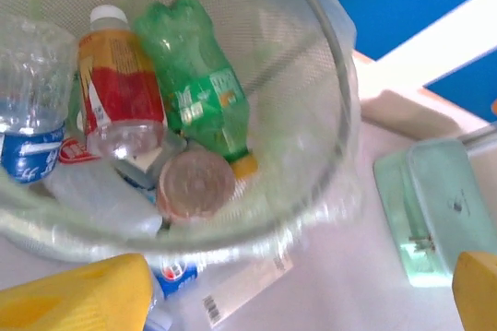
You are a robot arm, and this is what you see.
The green bottle near <203, 97> is fixed in place; which horizontal direction should the red-labelled bottle near <115, 90> be shifted to reach it?
right
Hey, if I nudge the gripper 5 inches forward, are the fingertips going to end up short of the red-labelled bottle near <115, 90>? Reply YES or NO.
YES
